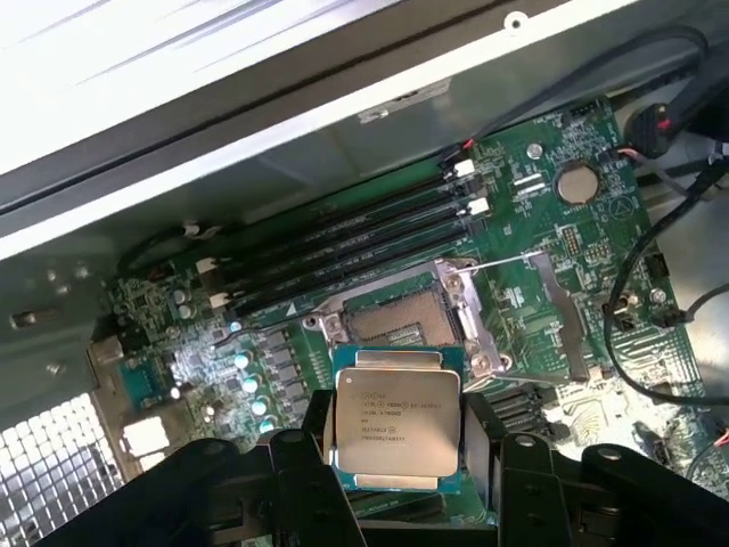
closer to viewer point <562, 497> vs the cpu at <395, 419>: point <562, 497>
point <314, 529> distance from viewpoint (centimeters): 7.1
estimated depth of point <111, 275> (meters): 0.249
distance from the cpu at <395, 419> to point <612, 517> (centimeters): 6.3
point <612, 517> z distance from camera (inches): 3.6
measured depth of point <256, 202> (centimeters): 22.7
